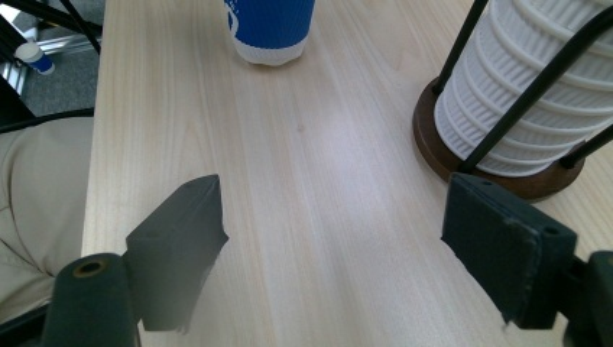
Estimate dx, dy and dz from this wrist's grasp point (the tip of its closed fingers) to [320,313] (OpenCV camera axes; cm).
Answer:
(-0.1, 7.0, 5.8)

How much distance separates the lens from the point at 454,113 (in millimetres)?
183

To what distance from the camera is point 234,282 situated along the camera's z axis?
7.06 inches

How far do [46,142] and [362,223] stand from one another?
1.096 ft

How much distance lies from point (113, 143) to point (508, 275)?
0.244 metres

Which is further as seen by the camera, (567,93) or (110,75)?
(110,75)

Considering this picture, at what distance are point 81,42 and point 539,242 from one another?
5.330ft

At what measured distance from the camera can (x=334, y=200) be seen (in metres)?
0.200

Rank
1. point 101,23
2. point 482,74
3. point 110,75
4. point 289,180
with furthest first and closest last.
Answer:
point 101,23, point 110,75, point 289,180, point 482,74

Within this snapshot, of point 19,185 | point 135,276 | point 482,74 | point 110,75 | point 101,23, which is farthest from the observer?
point 101,23

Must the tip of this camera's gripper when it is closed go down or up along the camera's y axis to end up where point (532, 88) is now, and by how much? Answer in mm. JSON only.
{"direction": "up", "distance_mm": 40}

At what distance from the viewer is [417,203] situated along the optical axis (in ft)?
0.646

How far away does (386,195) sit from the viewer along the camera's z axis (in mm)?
200

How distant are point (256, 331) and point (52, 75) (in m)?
1.463

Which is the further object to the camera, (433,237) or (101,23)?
(101,23)

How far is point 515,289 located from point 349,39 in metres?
0.238

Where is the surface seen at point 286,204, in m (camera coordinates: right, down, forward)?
(-0.012, 0.020, 0.200)

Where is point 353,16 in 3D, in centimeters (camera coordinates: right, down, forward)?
(4.2, -13.8, 27.7)

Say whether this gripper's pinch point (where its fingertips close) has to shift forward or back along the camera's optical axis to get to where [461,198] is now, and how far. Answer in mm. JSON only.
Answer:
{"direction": "back", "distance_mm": 24}

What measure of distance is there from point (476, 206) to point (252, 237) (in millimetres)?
136

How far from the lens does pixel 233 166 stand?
0.699ft

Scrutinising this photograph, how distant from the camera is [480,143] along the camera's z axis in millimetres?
167

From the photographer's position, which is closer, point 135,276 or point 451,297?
point 135,276

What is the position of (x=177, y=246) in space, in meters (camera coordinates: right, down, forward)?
(-0.028, 0.016, 0.069)

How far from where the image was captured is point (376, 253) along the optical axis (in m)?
0.184

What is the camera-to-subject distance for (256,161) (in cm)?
21.4

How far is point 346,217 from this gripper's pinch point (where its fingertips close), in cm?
8.6
